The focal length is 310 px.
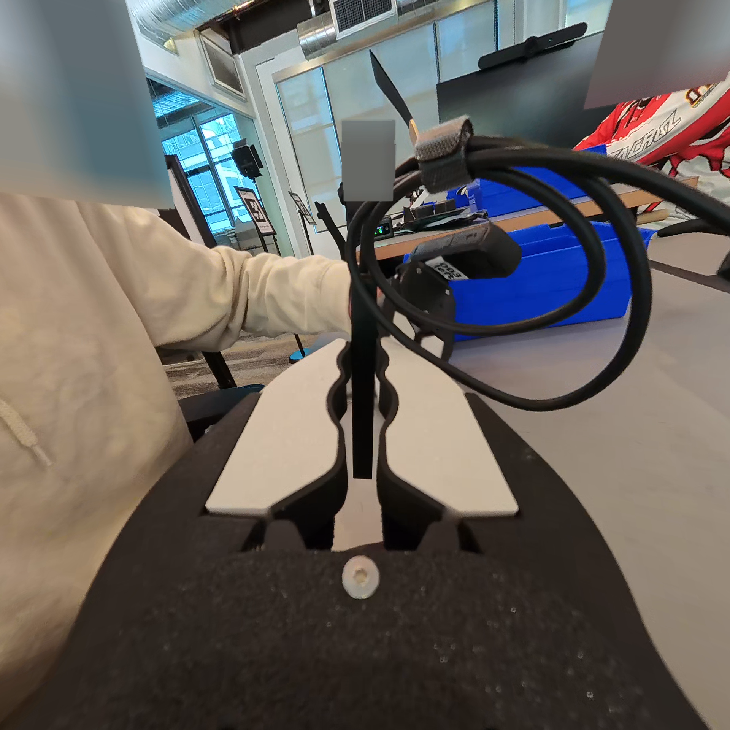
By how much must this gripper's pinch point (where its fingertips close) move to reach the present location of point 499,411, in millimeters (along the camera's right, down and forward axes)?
(127, 53, 145)

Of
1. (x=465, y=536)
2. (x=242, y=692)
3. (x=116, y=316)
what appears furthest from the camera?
(x=116, y=316)

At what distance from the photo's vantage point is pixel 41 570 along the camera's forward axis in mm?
234

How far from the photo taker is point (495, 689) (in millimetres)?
39

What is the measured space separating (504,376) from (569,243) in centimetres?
34.1

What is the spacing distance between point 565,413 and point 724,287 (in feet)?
1.172

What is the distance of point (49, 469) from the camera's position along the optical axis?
259 mm

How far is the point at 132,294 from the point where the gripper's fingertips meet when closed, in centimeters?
34.7

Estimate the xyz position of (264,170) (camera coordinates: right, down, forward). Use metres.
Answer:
(-1.511, -2.916, 4.584)

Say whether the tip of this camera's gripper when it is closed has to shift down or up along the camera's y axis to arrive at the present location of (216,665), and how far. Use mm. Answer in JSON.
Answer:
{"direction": "down", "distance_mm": 49}

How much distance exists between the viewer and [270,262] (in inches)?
16.41

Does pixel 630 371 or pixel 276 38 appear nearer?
pixel 630 371

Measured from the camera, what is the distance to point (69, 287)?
0.964 feet

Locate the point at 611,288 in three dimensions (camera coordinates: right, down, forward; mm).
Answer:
(299, -92, 371)

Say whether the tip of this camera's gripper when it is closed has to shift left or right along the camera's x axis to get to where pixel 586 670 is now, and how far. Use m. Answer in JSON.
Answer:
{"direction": "right", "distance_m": 0.030}

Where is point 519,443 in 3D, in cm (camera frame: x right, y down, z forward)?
(3.9, 2.0, 7.8)

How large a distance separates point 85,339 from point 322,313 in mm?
243

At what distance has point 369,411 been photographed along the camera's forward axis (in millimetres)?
135

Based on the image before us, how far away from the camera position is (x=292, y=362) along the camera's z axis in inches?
92.14

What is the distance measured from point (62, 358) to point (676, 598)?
1.506 ft

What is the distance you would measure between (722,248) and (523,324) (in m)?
0.724

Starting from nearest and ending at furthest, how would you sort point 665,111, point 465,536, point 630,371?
point 465,536, point 630,371, point 665,111

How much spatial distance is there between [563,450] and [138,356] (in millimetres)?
430

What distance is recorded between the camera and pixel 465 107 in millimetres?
3082

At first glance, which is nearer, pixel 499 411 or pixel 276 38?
pixel 499 411

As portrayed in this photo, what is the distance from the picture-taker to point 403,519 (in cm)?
7.3
